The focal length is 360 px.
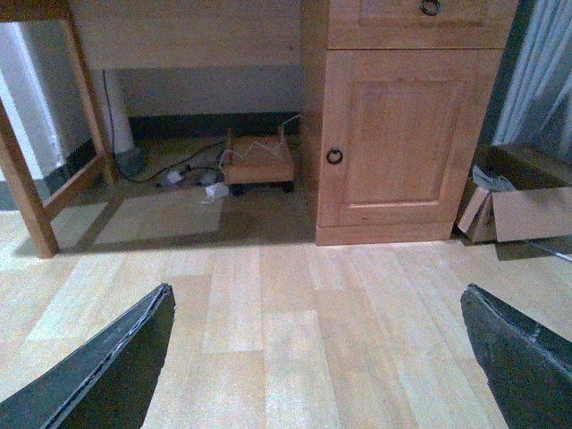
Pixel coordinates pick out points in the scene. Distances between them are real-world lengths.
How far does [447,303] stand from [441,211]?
296 millimetres

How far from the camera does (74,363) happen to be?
70 mm

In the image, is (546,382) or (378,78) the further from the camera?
(378,78)

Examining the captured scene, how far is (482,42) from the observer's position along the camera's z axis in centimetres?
80.5

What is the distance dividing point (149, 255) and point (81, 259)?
7.37 inches

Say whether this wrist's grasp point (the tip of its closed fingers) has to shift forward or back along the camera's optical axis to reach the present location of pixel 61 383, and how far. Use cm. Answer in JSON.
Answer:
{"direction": "back", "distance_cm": 3.5}

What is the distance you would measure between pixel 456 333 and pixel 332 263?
348mm

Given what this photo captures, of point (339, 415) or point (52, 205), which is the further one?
point (52, 205)

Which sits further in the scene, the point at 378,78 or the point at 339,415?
the point at 378,78

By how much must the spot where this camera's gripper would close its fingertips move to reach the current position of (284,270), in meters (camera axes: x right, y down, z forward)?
(-0.012, 0.116, 0.857)

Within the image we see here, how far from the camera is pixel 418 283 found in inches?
35.77

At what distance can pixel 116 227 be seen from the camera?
3.713 feet

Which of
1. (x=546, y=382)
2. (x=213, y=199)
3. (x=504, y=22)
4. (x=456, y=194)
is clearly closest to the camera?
(x=546, y=382)

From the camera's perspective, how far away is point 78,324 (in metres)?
0.790

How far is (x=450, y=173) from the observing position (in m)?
0.973

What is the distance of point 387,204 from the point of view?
1.010 m

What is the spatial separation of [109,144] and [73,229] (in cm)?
40.6

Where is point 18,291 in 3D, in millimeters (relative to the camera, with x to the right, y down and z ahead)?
(-669, 182, 880)

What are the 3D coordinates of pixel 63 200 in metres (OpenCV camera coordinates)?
(-0.702, -0.057, 1.110)

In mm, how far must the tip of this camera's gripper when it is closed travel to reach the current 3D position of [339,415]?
618

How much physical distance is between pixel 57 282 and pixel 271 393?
0.636 metres

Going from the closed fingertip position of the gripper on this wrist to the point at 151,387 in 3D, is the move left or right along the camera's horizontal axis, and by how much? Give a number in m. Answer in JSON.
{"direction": "left", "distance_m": 0.041}

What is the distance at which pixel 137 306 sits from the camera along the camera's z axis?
0.086 m

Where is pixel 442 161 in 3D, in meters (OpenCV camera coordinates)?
(0.421, -0.155, 0.954)

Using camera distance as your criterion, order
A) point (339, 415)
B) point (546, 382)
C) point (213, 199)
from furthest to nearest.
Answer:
point (213, 199) > point (339, 415) > point (546, 382)

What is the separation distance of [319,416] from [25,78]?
47.66 inches

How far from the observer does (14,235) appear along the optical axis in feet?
3.557
